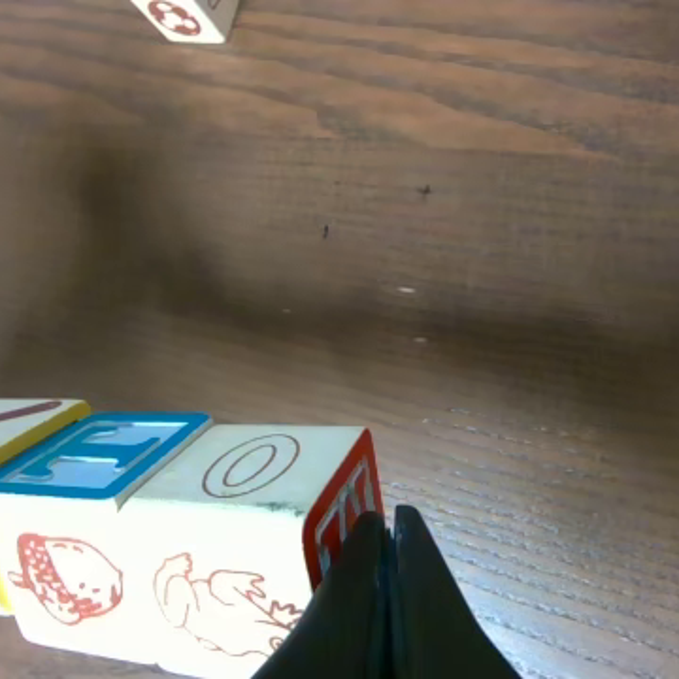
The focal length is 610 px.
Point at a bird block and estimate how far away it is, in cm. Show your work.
Position in the image: (261, 493)
Opposite edges: (149, 643), (314, 427)
Apparent size = √((314 − 149)² + (643 − 427)²) = 272 px
Real size ≈ 4.3 cm
Distance = focal length × real size / apparent size = 610 × 4.3 / 272 = 9.6 cm
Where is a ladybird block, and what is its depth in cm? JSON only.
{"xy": [51, 496], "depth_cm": 9.7}
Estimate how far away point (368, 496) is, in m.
0.108
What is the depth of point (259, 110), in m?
0.246
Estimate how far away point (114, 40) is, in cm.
28.1
